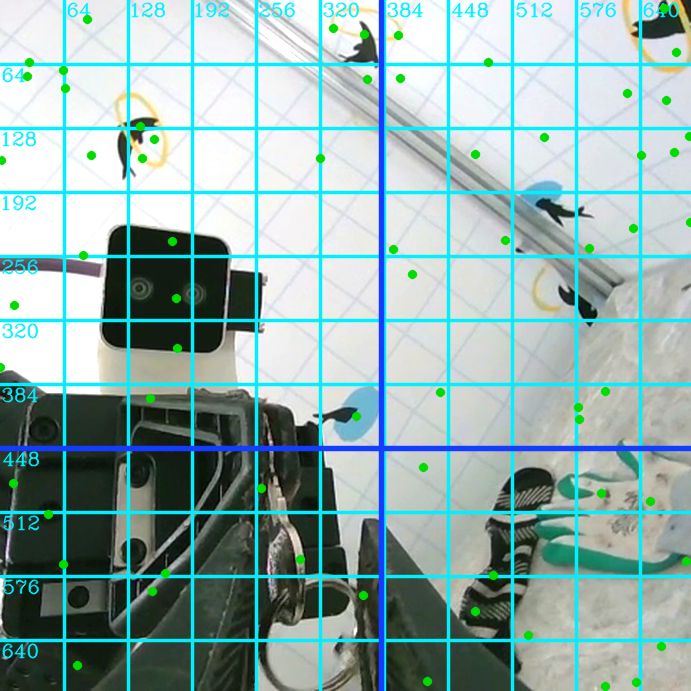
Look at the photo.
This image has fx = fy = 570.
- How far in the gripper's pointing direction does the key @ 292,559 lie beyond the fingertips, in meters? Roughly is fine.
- Roughly 0.02 meters.
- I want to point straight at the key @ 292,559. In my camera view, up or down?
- Down.
